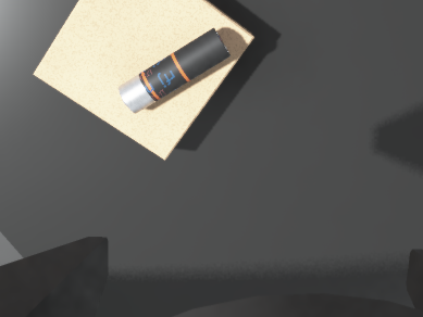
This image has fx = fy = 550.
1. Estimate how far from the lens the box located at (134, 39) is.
24.8 cm
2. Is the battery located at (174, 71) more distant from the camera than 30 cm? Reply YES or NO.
NO
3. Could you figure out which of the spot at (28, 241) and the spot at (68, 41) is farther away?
the spot at (28, 241)
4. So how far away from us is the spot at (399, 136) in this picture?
28.6 cm
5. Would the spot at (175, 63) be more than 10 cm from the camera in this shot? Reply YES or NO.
YES
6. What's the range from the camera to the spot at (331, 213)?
29.9 cm
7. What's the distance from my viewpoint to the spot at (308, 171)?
29.1 cm
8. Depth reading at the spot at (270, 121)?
28.2 cm
